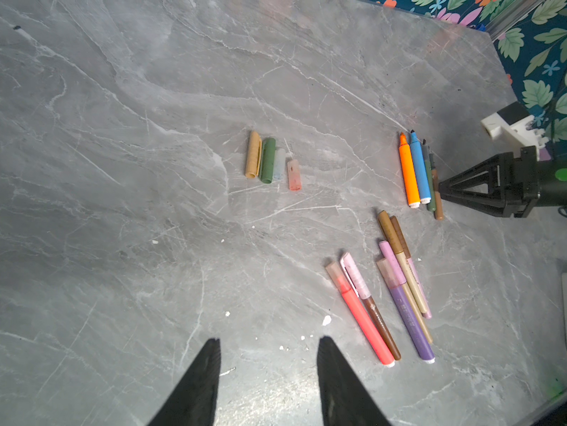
<question>How far away does the red pen seen at (364, 327) sit from the point where this was shot? Roughly is fine. Tell me briefly.</question>
<answer>About 29 centimeters from the camera.</answer>
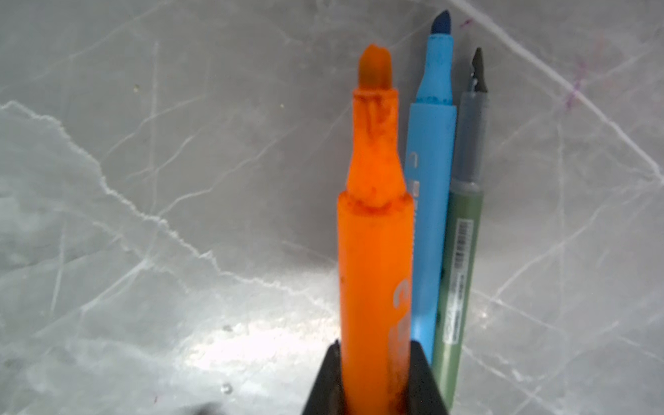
<question>How far away does the uncapped blue pen seen at (430, 189) sit from the point where this was shot? Roughly is fine. Tell me briefly.</question>
<answer>About 10 centimeters from the camera.</answer>
